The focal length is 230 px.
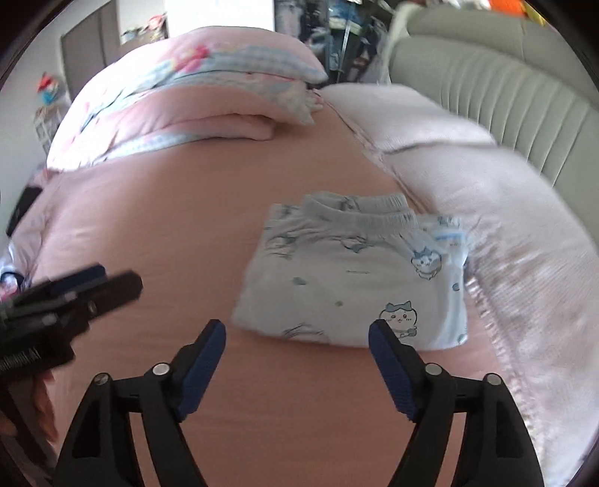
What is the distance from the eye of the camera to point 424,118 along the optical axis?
0.462m

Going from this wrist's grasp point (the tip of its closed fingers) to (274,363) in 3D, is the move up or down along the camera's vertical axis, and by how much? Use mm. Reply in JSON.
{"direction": "down", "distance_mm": 55}

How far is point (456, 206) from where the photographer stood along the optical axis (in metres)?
0.289

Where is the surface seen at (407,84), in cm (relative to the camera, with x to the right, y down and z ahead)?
(47.8, -78.2, 72.6)

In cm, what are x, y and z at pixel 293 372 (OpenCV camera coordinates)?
(-0.5, 9.8, 19.1)

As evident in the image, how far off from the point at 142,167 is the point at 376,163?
565 mm

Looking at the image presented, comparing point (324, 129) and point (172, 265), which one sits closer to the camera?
point (172, 265)

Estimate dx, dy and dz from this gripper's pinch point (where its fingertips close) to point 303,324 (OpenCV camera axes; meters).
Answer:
(0.002, 0.018, 0.072)

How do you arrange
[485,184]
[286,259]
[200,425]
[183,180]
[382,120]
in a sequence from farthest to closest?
[382,120] > [183,180] > [485,184] > [286,259] > [200,425]

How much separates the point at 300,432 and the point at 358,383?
67mm

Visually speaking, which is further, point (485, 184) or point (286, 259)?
point (485, 184)

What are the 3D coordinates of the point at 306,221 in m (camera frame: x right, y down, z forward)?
(0.008, -0.044, 0.252)

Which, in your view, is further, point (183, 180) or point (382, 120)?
point (382, 120)

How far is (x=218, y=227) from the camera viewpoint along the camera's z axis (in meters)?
0.311

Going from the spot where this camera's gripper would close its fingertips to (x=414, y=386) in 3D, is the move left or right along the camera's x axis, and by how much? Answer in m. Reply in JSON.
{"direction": "right", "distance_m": 0.037}

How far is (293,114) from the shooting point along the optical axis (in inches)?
19.11

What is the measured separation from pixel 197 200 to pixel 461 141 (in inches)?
22.84

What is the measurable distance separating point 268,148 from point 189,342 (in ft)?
1.369

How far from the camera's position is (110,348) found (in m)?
0.196

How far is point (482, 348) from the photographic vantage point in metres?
0.181

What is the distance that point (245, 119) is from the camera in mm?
491

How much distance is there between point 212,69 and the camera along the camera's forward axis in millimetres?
405

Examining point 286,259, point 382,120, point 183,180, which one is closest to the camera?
point 286,259

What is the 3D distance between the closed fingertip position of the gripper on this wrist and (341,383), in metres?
0.094

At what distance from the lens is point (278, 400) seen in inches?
6.88

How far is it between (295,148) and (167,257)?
0.342 m

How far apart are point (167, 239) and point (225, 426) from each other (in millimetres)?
257
